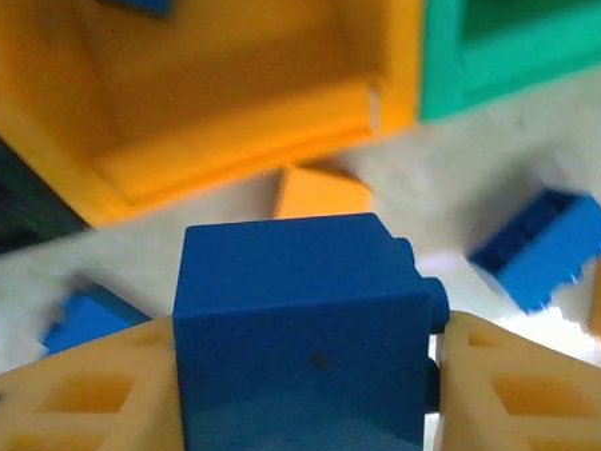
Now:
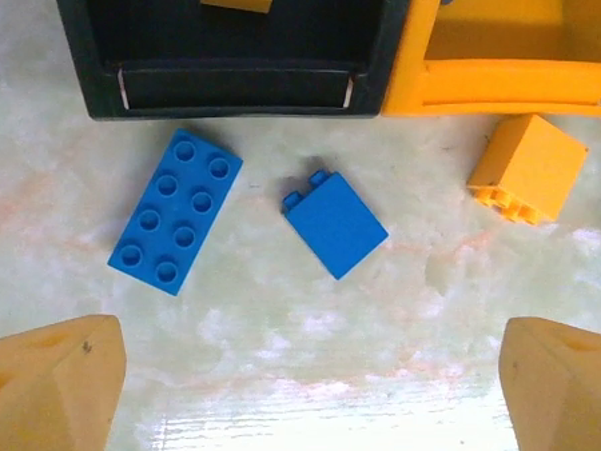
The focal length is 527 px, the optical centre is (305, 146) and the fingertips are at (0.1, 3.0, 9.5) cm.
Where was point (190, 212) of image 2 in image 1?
out of view
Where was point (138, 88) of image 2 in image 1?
out of view
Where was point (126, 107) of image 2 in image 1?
out of view
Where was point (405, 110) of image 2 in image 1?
[115, 215]
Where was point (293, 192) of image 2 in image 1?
[48, 327]
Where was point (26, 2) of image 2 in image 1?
out of view
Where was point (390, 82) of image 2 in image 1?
[66, 200]
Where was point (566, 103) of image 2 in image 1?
[332, 137]
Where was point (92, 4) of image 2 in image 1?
out of view
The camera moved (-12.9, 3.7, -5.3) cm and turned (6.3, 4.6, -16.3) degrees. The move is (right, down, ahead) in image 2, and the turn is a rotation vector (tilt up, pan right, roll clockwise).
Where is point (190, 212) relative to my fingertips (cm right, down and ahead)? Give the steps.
Same point in image 1: out of view, so can't triangulate
Depth by eye: about 22.2 cm
Right of the camera = (x - centre x) * depth / focal length = (190 - 305) * 22.2 / 527 = -4.8 cm
Down from the camera = (y - centre y) * depth / focal length = (212 - 146) * 22.2 / 527 = 2.8 cm
Offset = (right, down, depth) - fingertips = (-4.8, 2.8, 22.2) - (0.1, 3.0, 9.5) = (-4.9, -0.2, 12.7) cm
Between the fingers? no
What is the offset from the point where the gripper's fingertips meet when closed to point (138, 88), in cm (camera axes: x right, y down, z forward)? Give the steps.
Same point in image 1: out of view, so can't triangulate
Depth by eye: about 20.3 cm
Right of the camera = (x - centre x) * depth / focal length = (138 - 305) * 20.3 / 527 = -6.4 cm
Down from the camera = (y - centre y) * depth / focal length = (88 - 146) * 20.3 / 527 = -2.2 cm
Offset = (right, down, depth) - fingertips = (-6.4, -2.2, 20.3) - (0.1, 3.0, 9.5) = (-6.5, -5.2, 10.8) cm
Between the fingers? no
